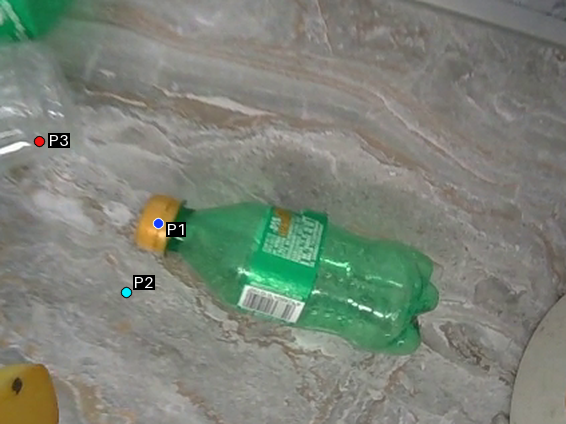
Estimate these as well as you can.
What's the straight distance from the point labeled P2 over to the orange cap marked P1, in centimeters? 5.9
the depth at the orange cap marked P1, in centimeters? 27.1
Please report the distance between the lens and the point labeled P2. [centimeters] 30.7
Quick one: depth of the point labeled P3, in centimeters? 26.8
